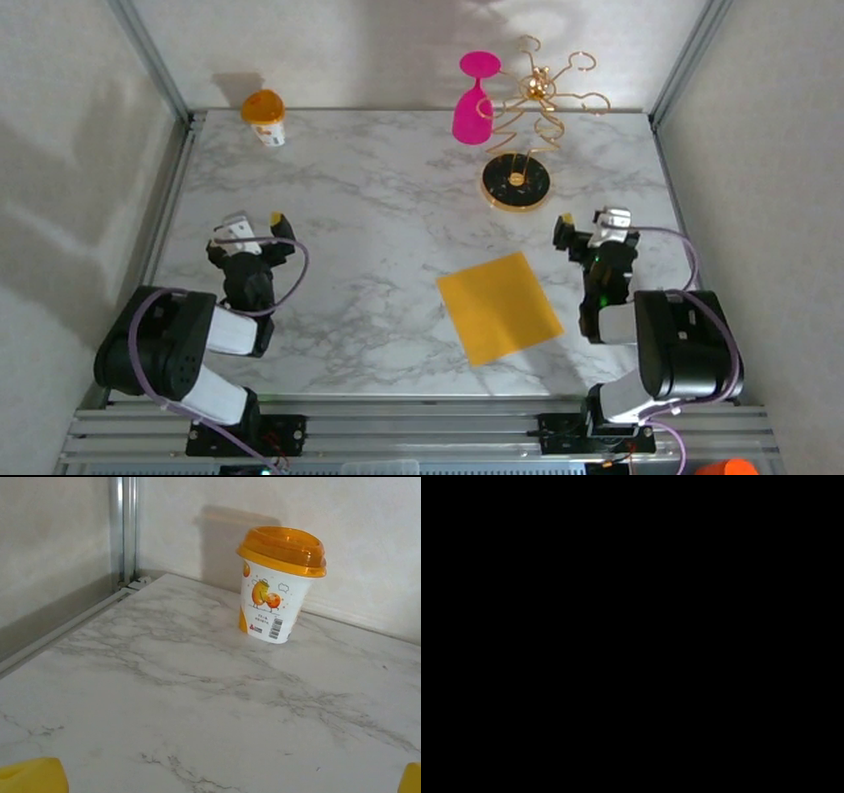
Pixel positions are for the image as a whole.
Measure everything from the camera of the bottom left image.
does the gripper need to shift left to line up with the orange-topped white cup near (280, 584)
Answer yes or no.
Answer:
No
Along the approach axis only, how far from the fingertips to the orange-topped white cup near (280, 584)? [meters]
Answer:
0.277 m
